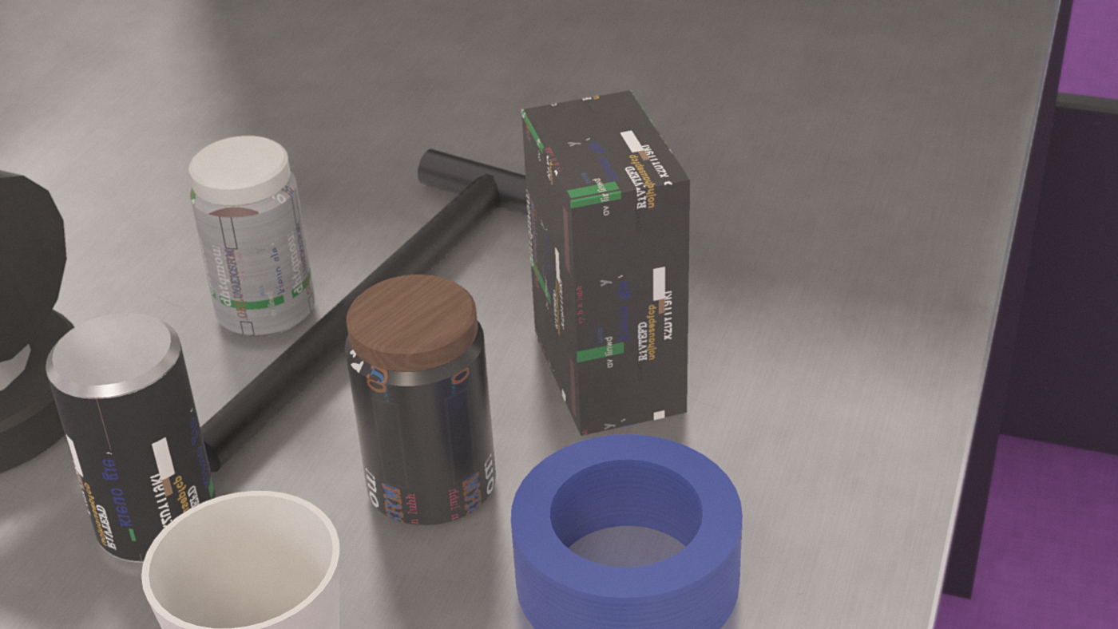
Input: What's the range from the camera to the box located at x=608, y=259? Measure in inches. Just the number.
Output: 33.3
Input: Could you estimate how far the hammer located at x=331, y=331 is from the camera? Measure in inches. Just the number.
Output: 37.9
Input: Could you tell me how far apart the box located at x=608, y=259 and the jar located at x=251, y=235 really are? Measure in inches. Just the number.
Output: 9.1
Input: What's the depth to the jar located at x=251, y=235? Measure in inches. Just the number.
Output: 37.3
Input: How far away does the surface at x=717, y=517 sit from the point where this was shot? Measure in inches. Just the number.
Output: 31.1
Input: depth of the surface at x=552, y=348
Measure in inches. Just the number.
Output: 37.2
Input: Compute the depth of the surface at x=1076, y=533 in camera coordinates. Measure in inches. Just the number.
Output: 77.9
